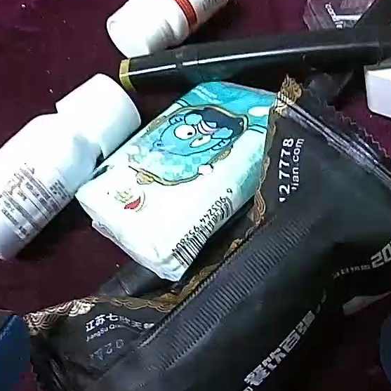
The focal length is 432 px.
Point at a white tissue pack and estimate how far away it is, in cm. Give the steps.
Pixel: (185, 178)
Edge pixels: (118, 246), (257, 90)
Apparent size = sqrt((257 - 118)^2 + (246 - 90)^2) = 209 px
Actual size ≈ 7.7 cm
Distance from the camera = focal length * actual size / apparent size = 432 * 7.7 / 209 = 15.9 cm
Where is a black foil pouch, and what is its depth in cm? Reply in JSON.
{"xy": [255, 310], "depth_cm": 10.8}
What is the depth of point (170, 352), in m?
0.11
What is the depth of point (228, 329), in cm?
10.6
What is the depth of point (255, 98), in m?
0.16
